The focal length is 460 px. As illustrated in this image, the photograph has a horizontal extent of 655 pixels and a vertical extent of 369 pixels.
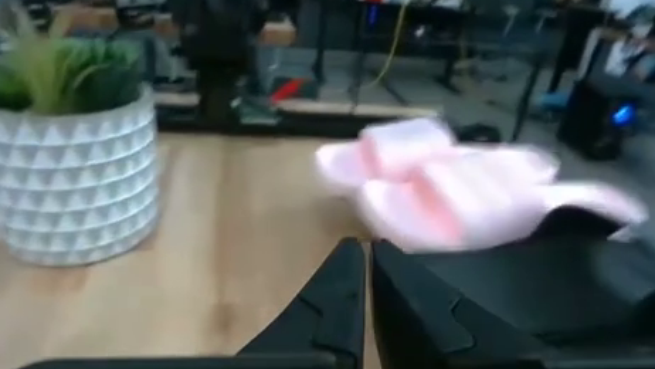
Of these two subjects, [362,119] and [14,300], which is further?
[362,119]

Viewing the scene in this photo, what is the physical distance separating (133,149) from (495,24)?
16.344 feet

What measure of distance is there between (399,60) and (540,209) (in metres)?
4.840

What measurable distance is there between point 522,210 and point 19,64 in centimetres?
36.7

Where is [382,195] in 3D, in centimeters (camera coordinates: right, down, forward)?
(4.4, 0.8, 37.2)

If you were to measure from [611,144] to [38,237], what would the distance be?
11.965ft

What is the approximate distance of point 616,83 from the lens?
324.3 centimetres

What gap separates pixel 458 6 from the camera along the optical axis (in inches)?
181.30

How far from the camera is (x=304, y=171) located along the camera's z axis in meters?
0.576

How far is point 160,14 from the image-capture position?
452 millimetres

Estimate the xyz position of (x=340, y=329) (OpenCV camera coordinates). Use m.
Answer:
(0.002, 0.020, 0.065)

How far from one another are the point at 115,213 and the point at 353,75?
460.6 cm

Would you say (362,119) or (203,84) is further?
(362,119)

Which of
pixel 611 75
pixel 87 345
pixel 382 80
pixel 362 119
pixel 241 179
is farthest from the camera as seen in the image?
pixel 382 80

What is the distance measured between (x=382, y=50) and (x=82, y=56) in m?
4.761

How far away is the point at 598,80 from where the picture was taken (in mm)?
3323

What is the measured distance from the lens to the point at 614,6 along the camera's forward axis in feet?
12.208

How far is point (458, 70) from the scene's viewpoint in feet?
16.634

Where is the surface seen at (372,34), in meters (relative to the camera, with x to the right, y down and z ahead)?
(0.462, -1.550, 4.780)

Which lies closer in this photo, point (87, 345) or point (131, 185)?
point (87, 345)

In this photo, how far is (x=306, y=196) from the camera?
0.515 m

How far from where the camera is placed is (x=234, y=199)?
49.3cm

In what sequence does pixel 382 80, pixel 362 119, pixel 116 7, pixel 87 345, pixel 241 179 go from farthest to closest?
1. pixel 382 80
2. pixel 362 119
3. pixel 241 179
4. pixel 116 7
5. pixel 87 345
